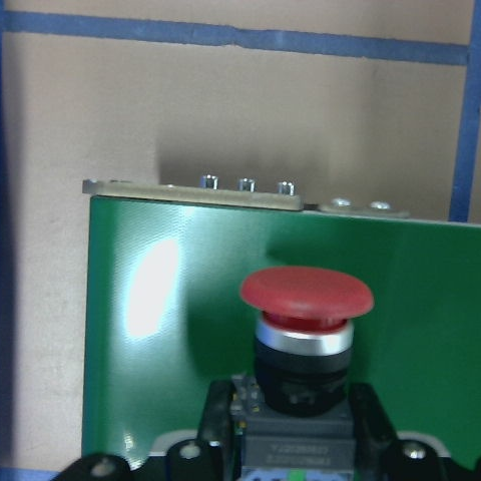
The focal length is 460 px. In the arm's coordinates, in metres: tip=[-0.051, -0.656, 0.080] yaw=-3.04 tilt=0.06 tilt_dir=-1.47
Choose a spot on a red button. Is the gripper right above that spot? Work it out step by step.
Red button: pixel (300, 298)
Going straight down, the gripper lands at: (297, 409)
Gap right in the picture ~ 0.000 m
Gap up in the picture ~ 0.043 m
Picture right, in the arm's axes = (cos(yaw), sin(yaw)) = (cos(-3.04), sin(-3.04)) = (-0.995, -0.101)
Picture up, in the arm's axes = (-sin(yaw), cos(yaw)) = (0.101, -0.995)
Move = gap right * picture right + gap up * picture up = 0.000 * (-0.995, -0.101) + 0.043 * (0.101, -0.995) = (0.004, -0.043) m
New position = tip + move = (-0.051, -0.656) + (0.004, -0.043) = (-0.047, -0.699) m
Length of the move = sqrt(0.004**2 + (-0.043)**2) = 0.043 m
Lined up (within 0.02 m)? 0.043 >= 0.02, so no
